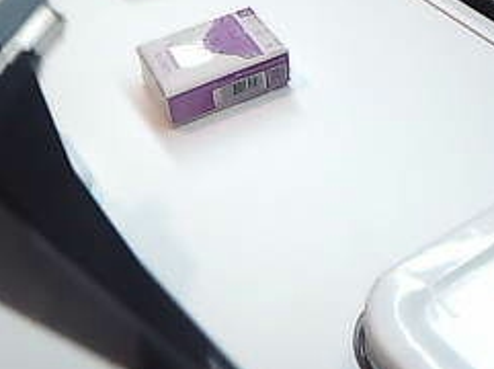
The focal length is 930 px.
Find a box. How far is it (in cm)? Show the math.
Position in the image: (222, 62)
Edges: (152, 87), (279, 41)
Size in the image = sqrt((279 - 152)^2 + (87 - 41)^2) = 135 px
Real size: about 7.7 cm
Depth = focal length * real size / size in the image = 930 * 7.7 / 135 = 53.0 cm
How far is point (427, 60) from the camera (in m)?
0.533
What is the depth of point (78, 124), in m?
0.545
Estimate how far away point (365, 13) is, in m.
0.579
